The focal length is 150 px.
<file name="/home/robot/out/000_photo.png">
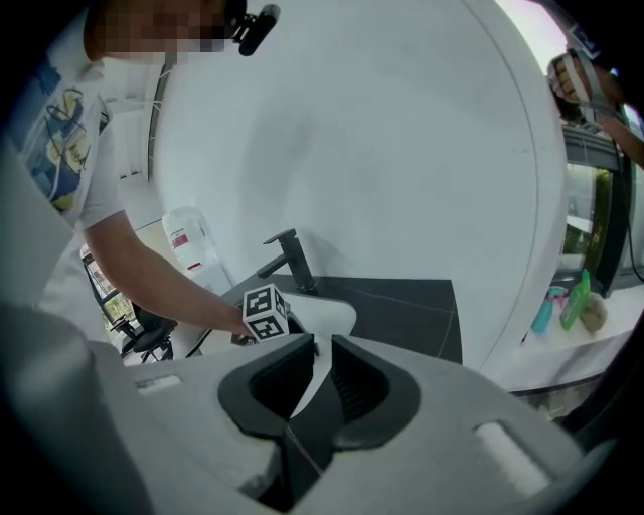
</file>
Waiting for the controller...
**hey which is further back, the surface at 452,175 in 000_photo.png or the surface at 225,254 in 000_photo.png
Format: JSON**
{"answer": "surface at 225,254 in 000_photo.png"}

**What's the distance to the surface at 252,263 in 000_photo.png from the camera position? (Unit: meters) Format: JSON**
{"answer_m": 0.726}

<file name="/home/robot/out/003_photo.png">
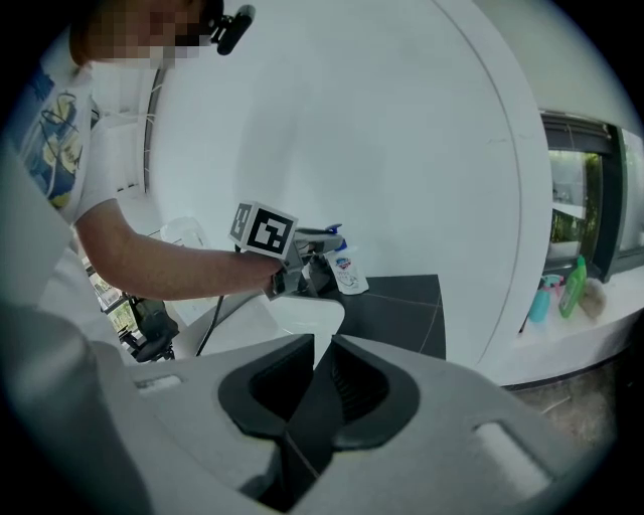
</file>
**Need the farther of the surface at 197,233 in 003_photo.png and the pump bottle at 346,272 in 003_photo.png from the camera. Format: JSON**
{"answer": "surface at 197,233 in 003_photo.png"}

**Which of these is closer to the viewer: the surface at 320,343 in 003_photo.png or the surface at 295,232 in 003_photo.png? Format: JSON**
{"answer": "surface at 295,232 in 003_photo.png"}

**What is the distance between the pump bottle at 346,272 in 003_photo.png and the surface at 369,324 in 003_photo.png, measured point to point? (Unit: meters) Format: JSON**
{"answer_m": 0.125}

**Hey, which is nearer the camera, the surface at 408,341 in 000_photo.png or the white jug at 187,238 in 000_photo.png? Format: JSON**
{"answer": "surface at 408,341 in 000_photo.png"}

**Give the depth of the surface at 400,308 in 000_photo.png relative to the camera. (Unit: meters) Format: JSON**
{"answer_m": 0.279}

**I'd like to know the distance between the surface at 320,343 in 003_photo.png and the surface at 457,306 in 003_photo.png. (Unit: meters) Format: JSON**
{"answer_m": 0.386}

